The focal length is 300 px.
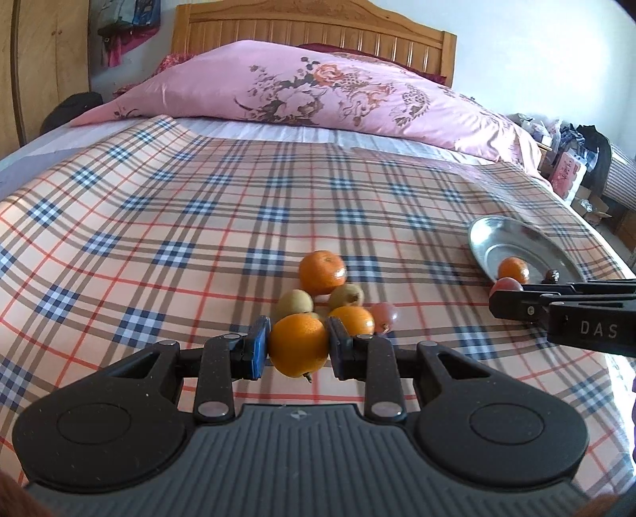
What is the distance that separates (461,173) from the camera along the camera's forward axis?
553 mm

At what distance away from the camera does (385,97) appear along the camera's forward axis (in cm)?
76.9

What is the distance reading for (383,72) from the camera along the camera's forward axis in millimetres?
881

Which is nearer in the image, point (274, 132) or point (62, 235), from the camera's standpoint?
point (62, 235)

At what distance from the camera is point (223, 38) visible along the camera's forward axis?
61.01 inches

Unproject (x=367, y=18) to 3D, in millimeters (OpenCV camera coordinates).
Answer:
(424, -1533, 1462)

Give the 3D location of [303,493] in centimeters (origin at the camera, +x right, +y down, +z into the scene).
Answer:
(0.0, 4.0, 3.7)

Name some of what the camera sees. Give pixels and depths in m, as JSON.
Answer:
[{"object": "orange", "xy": [299, 344], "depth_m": 0.126}]

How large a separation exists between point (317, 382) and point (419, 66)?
2.12m

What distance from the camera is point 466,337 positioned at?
0.23 metres

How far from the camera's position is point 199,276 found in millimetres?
275

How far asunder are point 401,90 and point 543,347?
84.2 cm

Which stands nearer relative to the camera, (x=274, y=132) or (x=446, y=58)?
(x=274, y=132)

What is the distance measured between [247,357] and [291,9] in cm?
209.7

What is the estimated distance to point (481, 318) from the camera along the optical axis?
0.25 meters

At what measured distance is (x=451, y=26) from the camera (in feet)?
4.72

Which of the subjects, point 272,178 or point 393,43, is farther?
point 393,43

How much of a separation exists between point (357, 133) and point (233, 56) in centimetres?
43.1
